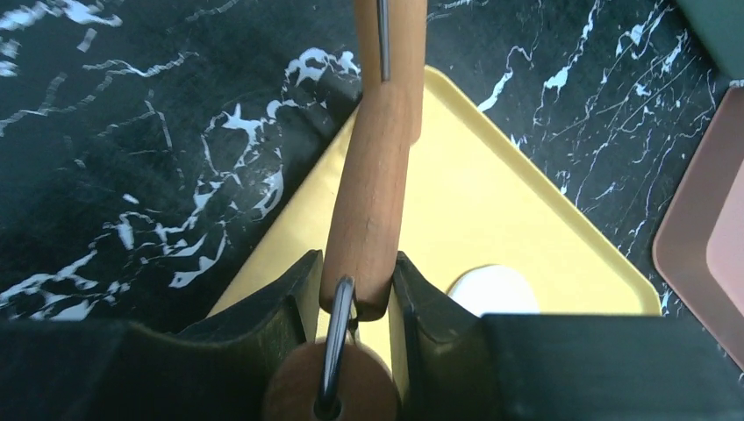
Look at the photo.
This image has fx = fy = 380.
Determine how far the end effector tips are from the wooden roller at (x=372, y=211). (in millimeters) 31 mm
